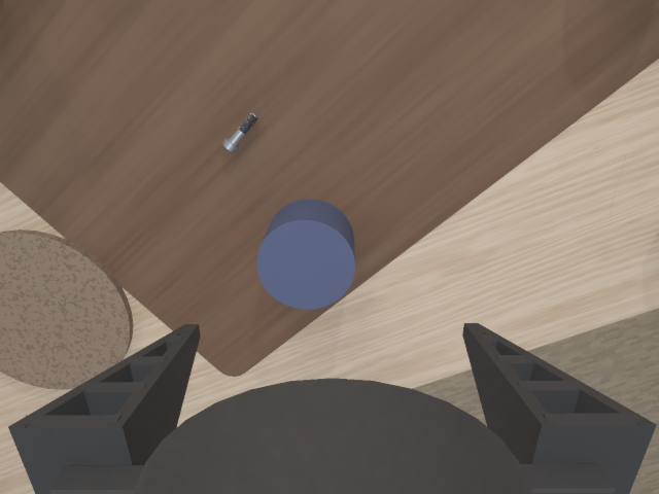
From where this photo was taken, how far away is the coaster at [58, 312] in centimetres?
22.8
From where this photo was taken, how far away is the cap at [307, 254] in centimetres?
18.6
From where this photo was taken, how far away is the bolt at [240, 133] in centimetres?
19.1
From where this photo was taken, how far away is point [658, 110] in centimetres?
18.8
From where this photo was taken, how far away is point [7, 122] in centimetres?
19.8
